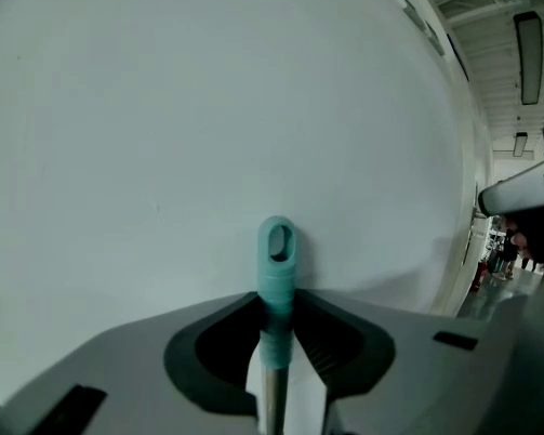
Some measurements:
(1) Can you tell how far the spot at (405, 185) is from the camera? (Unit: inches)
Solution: About 5.0 inches from the camera.
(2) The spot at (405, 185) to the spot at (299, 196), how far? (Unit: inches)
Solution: Estimated: 4.5 inches.
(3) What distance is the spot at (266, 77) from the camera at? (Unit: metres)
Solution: The depth is 0.090 metres.
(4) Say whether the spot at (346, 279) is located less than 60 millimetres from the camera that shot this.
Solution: no
